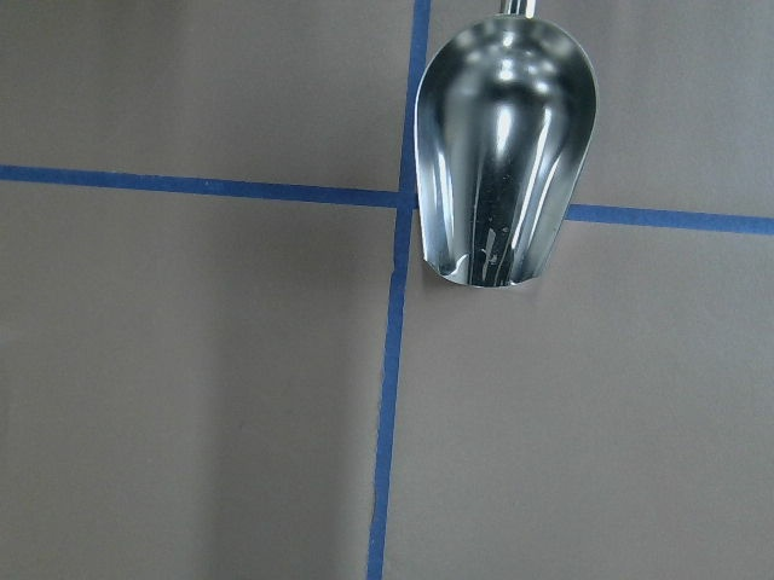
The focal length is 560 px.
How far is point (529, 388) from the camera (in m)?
0.34
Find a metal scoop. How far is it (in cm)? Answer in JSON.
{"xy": [504, 158], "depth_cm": 31.2}
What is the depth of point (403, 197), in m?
0.35
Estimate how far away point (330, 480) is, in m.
0.35
